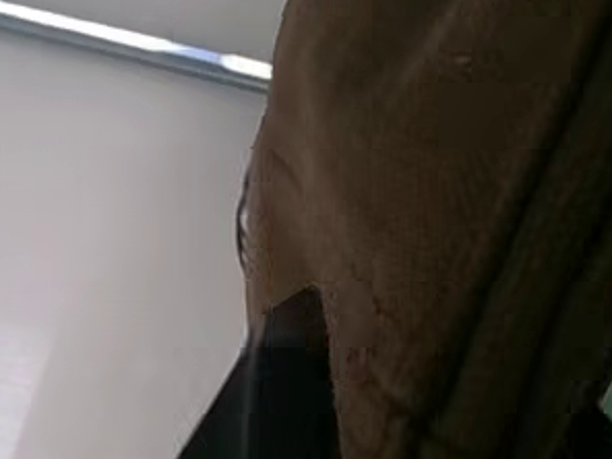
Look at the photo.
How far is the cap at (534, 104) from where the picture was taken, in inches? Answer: 2.3
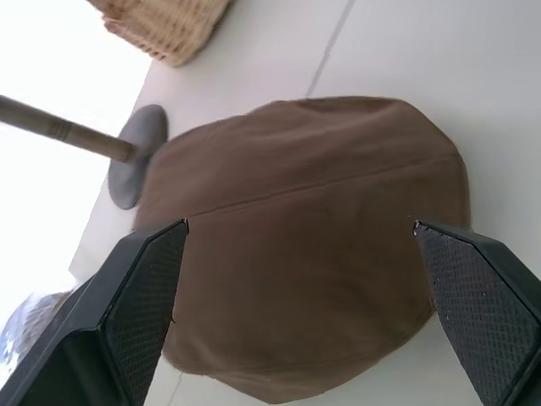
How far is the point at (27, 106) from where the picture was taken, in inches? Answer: 15.2
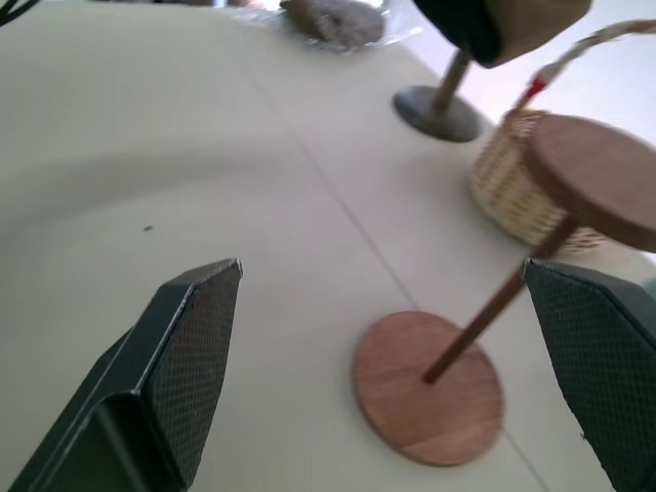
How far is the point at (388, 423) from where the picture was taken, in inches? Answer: 12.7
